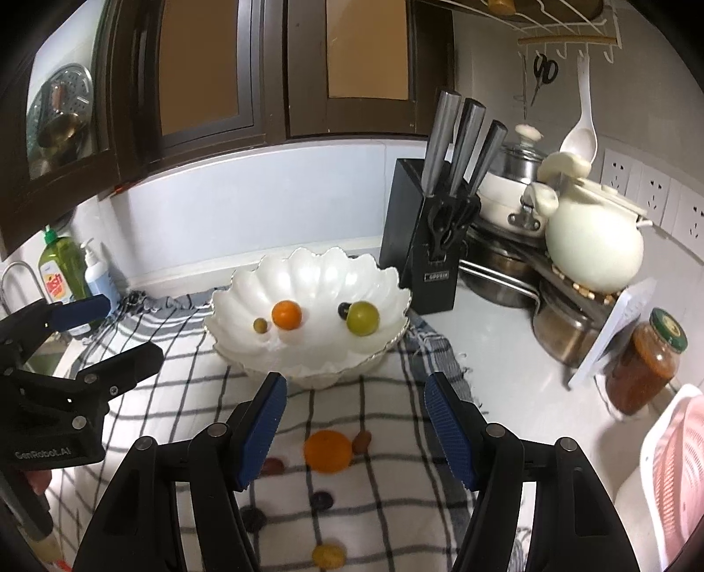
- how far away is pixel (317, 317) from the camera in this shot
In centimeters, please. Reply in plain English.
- The depth of pixel (317, 317) is 41.9cm.
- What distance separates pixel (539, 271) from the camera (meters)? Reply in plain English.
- The distance between the lens and pixel (539, 271) is 0.317m.
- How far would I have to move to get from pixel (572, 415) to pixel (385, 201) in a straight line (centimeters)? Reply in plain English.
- The segment joining pixel (572, 415) and pixel (385, 201) has a length of 48.7cm.
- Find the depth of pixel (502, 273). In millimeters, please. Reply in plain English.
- The range from the camera to pixel (502, 273) is 408mm.
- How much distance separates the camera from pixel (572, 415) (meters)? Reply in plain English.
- The estimated depth of pixel (572, 415) from the camera is 0.253m.
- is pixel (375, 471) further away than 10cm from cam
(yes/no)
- Yes
